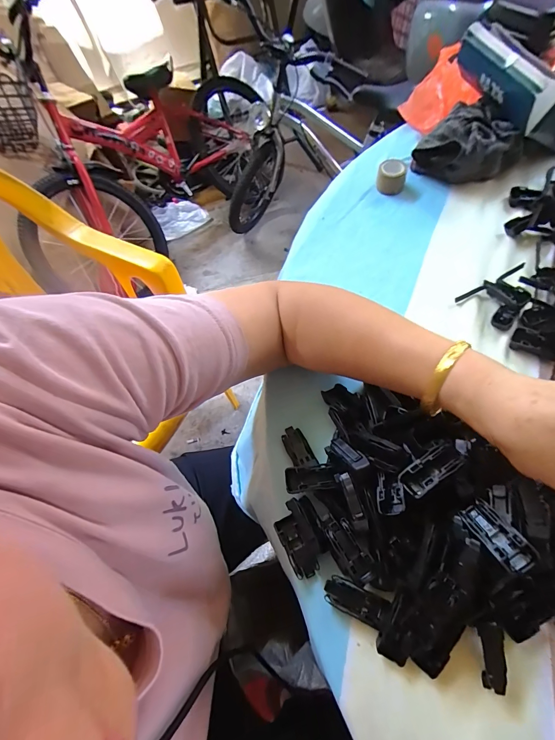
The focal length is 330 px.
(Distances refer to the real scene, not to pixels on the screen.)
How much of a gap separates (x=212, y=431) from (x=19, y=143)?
1.228 metres

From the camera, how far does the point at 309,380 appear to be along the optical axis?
1.066ft

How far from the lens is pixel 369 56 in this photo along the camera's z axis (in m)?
2.023

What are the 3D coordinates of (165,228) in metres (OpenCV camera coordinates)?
(-0.561, -0.695, 1.804)

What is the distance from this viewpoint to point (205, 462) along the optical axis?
594 millimetres

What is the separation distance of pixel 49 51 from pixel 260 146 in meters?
1.342

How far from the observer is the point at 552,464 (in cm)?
15.6

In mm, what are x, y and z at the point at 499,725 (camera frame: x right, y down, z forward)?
(143, 230, 184)

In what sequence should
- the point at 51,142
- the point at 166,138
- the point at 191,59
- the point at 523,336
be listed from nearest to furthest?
the point at 523,336 < the point at 51,142 < the point at 166,138 < the point at 191,59

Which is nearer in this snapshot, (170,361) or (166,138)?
(170,361)

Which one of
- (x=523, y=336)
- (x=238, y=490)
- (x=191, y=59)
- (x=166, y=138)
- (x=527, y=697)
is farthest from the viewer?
(x=191, y=59)

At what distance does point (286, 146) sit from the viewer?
1.952 meters

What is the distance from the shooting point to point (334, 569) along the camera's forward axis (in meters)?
0.248

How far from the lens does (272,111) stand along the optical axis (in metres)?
1.305

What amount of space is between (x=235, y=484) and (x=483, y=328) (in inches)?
13.35

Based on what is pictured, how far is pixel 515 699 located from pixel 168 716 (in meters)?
0.227

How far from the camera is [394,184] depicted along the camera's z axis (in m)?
0.464

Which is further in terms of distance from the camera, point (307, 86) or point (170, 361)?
point (307, 86)

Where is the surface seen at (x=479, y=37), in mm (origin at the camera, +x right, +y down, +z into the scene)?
(250, -402, 430)

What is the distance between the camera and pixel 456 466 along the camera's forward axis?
0.212 m

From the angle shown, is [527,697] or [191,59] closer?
[527,697]

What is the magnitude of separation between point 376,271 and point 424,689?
15.42 inches
